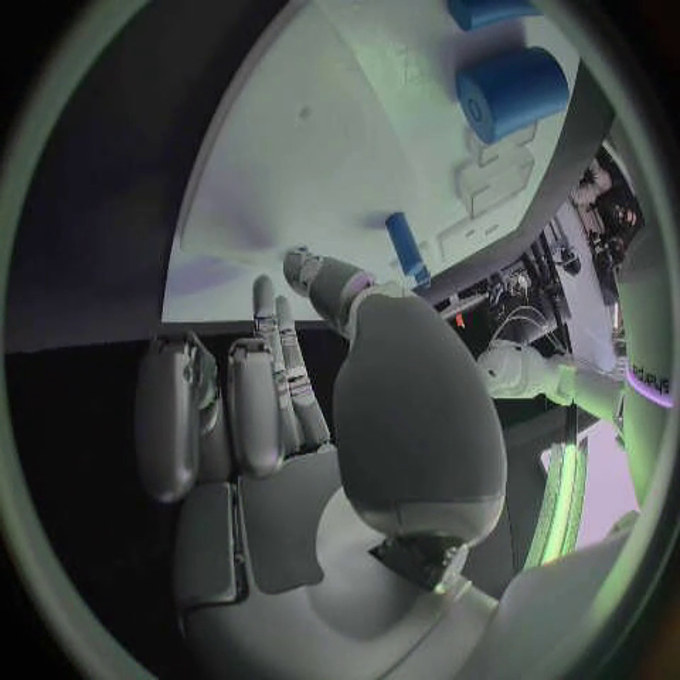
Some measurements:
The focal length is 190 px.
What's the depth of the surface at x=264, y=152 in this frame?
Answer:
Somewhere near 6.6 cm.
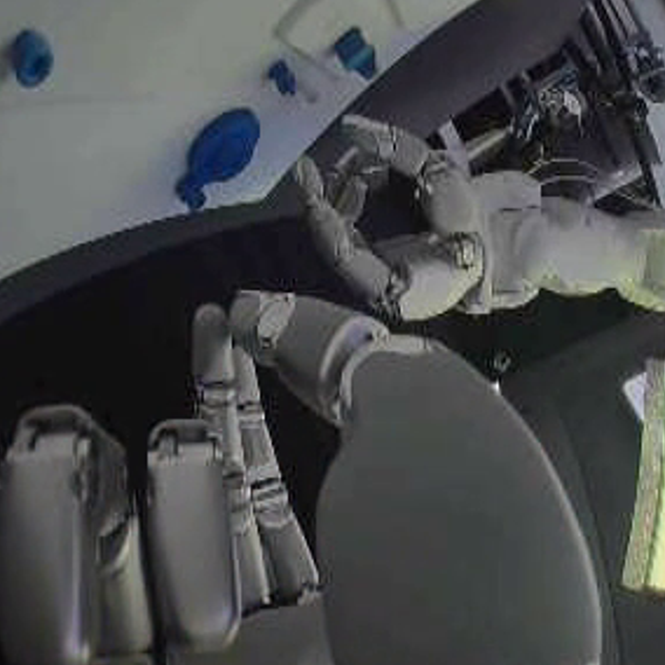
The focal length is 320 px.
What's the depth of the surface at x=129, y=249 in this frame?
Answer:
Somewhere near 26.5 cm.
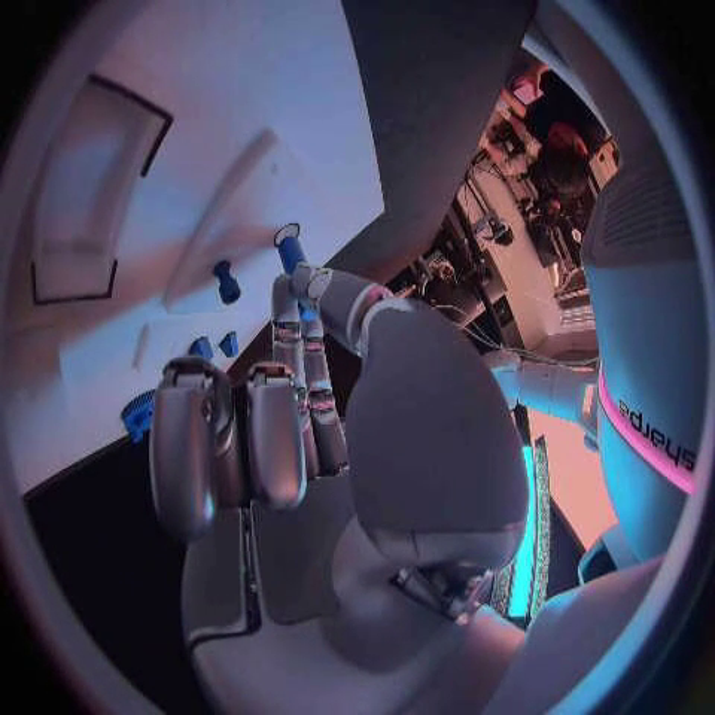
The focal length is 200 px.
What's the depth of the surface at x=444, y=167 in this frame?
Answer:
Somewhere near 19.2 cm.
